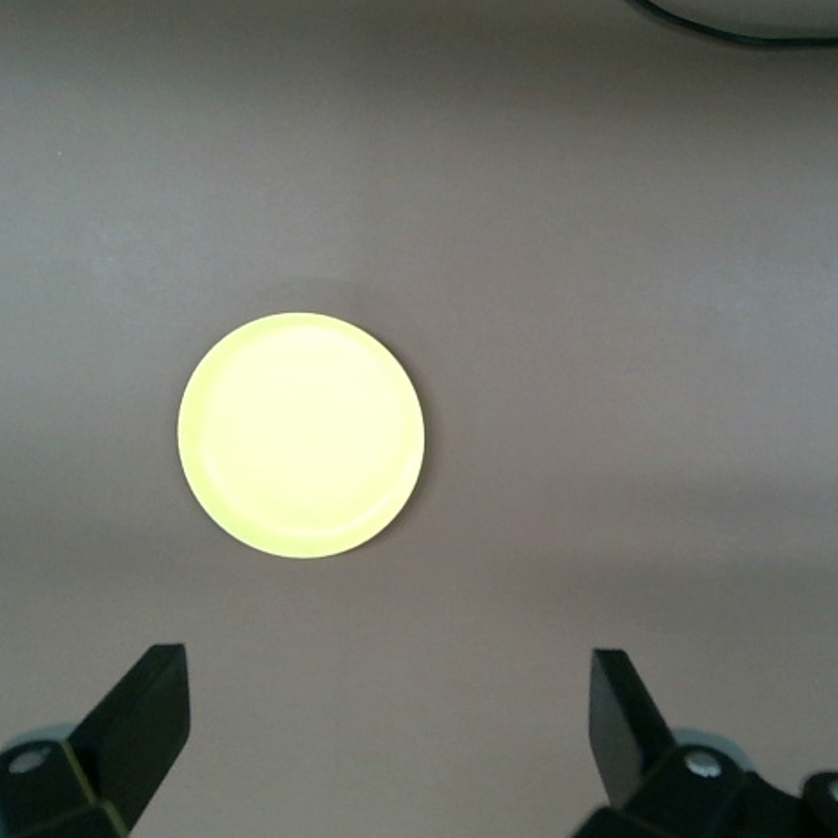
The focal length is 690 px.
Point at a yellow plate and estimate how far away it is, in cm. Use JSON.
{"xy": [299, 412], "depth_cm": 52.5}
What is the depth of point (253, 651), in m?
0.543
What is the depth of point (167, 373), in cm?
52.8
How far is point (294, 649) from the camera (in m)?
0.542
